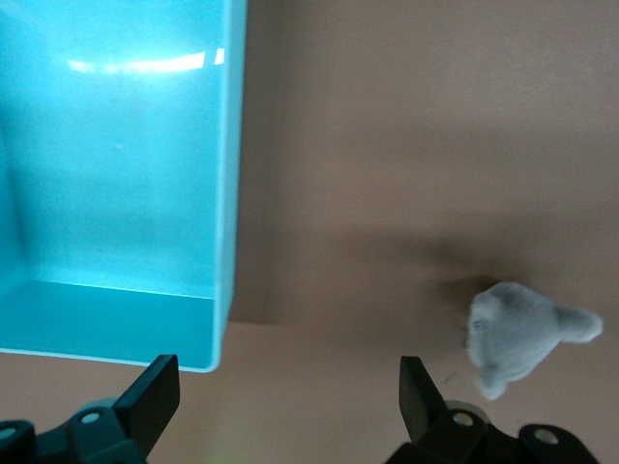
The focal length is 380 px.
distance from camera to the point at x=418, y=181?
The point at x=418, y=181 sits about 35.4cm away.
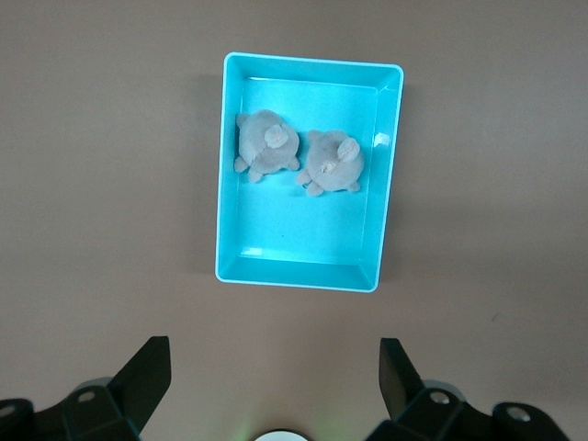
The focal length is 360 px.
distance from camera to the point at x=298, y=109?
The point at x=298, y=109 sits about 58.0cm away.
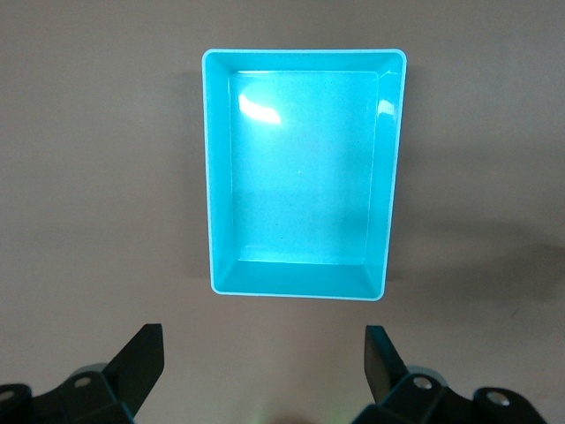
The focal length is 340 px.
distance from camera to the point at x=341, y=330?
The point at x=341, y=330 sits about 60.2cm away.
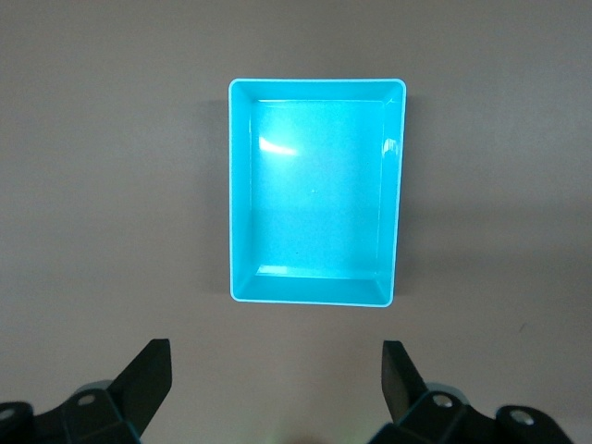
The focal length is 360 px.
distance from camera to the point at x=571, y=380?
The point at x=571, y=380 sits about 63.3cm away.
